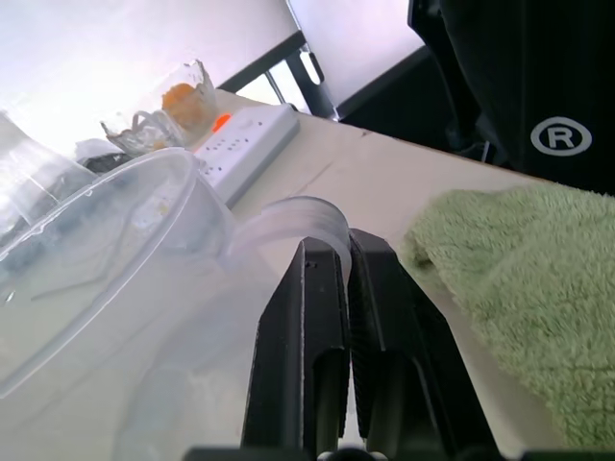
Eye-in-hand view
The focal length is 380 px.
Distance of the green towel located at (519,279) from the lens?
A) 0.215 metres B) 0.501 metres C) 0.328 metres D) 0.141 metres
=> D
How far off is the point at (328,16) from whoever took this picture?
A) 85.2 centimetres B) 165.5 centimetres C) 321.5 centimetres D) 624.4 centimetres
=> A
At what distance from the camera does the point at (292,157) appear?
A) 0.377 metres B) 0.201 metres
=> A
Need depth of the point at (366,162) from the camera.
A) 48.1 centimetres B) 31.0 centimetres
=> B
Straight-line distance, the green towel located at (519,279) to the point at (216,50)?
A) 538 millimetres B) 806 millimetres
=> B
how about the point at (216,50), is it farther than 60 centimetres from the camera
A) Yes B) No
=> A
